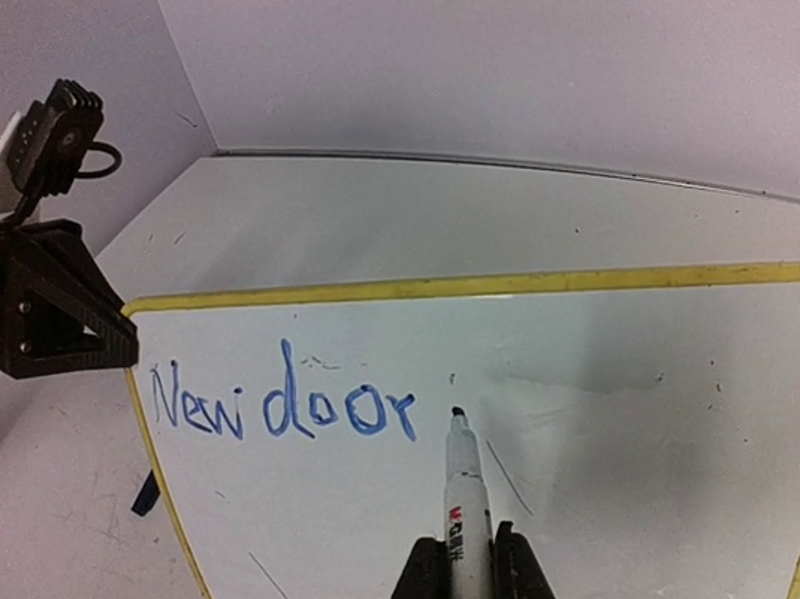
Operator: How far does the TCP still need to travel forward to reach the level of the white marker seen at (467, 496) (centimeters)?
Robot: 1.6 cm.
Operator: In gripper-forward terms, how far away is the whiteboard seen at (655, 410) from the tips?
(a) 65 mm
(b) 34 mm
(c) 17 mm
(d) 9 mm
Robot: a
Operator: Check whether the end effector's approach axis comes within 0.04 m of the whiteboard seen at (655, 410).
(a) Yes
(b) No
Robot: b
